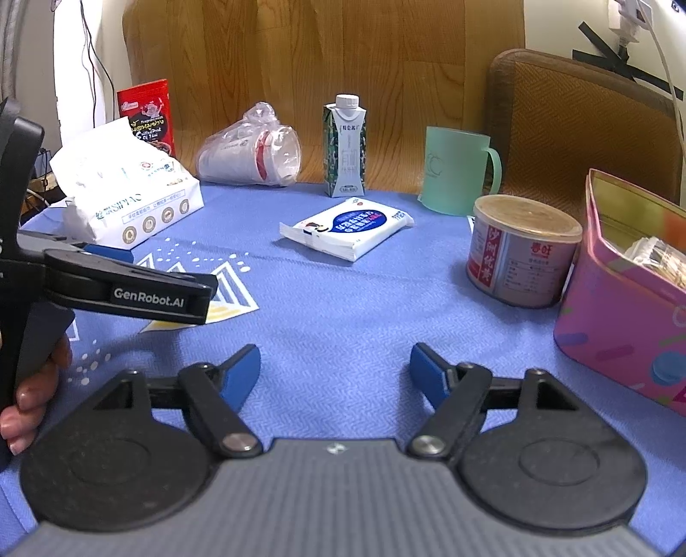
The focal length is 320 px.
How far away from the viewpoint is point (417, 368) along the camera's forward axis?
13.5 centimetres

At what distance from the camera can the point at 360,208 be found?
0.998ft

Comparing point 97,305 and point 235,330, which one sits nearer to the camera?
point 97,305

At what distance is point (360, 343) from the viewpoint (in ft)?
0.56

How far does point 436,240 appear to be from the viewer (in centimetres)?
27.6

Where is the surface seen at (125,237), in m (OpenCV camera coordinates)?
(-0.202, -0.035, 0.262)

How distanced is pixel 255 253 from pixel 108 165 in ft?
0.67

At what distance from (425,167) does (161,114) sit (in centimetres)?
41.7

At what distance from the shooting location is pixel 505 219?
186 mm

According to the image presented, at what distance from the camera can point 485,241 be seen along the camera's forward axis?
19.7 centimetres

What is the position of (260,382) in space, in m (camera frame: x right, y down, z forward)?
(-0.037, 0.054, 0.149)

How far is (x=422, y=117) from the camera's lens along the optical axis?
412 millimetres

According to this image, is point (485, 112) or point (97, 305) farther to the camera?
point (485, 112)

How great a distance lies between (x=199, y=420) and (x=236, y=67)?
22.52 inches

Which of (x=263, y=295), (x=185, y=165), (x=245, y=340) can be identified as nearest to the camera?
(x=245, y=340)

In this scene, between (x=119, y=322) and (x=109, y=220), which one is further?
(x=109, y=220)

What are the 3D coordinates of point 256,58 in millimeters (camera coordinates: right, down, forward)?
(-130, -359, 437)

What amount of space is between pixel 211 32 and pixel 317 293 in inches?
21.17

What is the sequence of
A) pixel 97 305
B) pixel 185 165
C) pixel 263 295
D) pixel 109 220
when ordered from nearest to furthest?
1. pixel 97 305
2. pixel 263 295
3. pixel 109 220
4. pixel 185 165

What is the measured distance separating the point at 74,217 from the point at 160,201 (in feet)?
0.31

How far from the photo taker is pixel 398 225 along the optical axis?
0.933 feet

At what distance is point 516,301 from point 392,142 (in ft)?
1.10

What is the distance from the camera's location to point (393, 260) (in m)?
0.25
